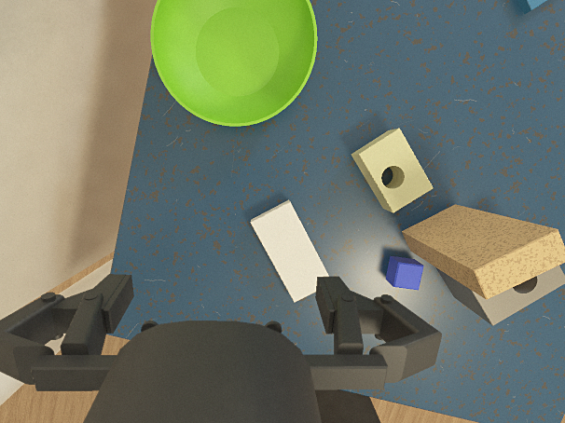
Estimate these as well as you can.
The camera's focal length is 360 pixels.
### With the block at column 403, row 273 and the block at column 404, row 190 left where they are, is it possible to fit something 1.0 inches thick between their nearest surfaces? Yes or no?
Yes.

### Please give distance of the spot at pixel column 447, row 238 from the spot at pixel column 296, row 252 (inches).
5.7 inches.

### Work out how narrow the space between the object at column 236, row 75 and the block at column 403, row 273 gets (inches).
7.8 inches.

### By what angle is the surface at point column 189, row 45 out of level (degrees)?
31 degrees.

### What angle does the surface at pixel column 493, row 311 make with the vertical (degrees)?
90 degrees.

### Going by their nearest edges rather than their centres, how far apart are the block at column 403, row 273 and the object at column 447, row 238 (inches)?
0.3 inches.

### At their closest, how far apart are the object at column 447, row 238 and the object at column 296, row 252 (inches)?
3.7 inches.

